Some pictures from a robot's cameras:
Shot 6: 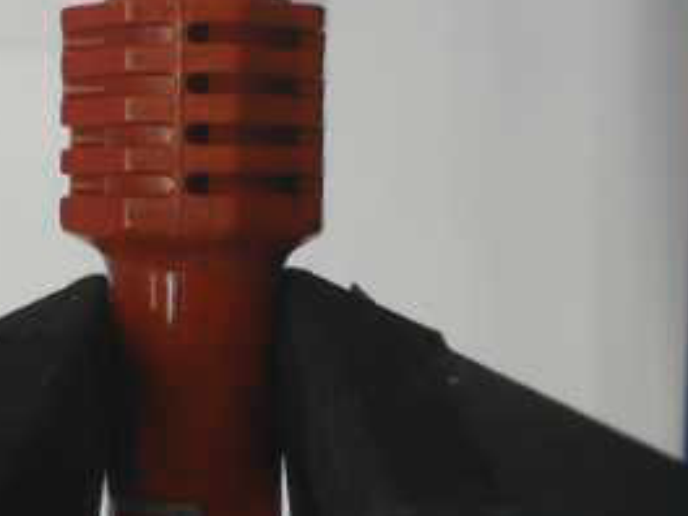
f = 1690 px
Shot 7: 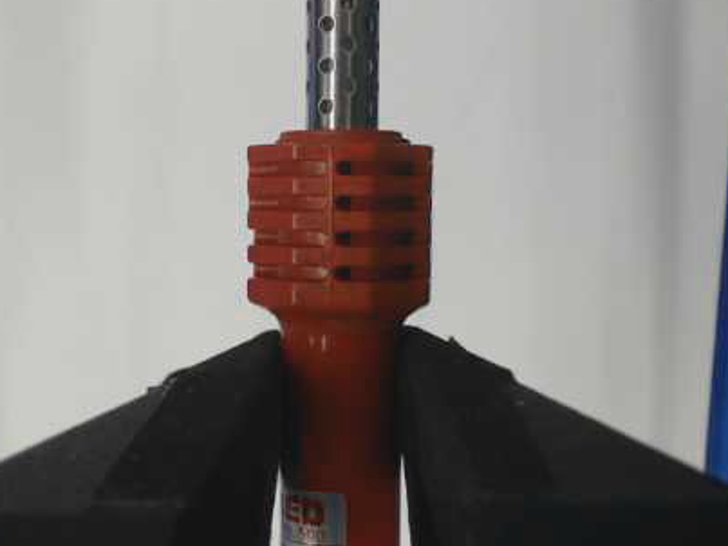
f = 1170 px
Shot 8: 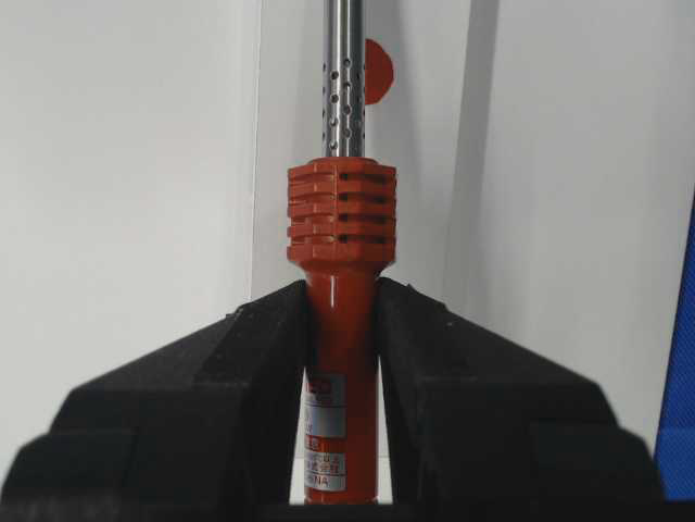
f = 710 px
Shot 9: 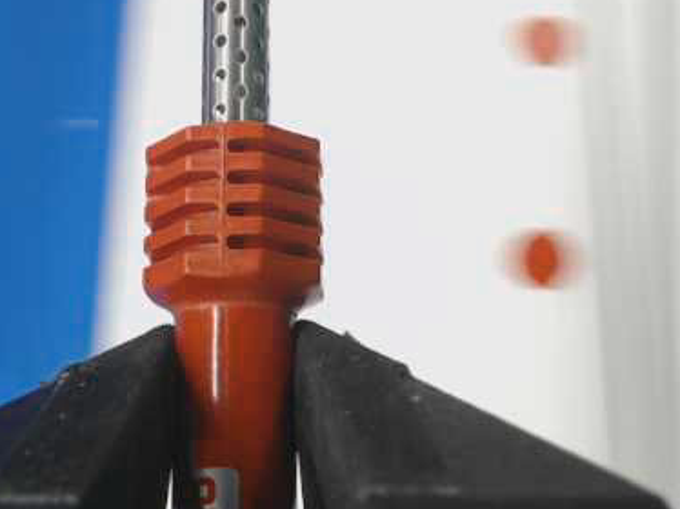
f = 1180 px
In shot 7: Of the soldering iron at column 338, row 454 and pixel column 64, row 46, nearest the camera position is the soldering iron at column 338, row 454.
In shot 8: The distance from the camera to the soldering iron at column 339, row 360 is fifteen centimetres.
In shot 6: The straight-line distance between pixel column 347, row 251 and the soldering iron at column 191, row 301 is seventeen centimetres.
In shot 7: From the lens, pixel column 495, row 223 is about thirty-one centimetres away.
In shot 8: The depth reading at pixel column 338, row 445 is fifteen centimetres.
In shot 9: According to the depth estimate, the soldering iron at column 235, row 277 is fourteen centimetres from the camera.
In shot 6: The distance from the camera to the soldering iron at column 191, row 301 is fifteen centimetres.
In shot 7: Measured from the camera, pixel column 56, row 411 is thirty-one centimetres away.
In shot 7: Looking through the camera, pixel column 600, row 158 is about thirty-one centimetres away.
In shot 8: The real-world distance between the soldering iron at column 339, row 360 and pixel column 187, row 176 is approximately ten centimetres.
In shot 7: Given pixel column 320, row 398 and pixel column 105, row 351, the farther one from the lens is pixel column 105, row 351.
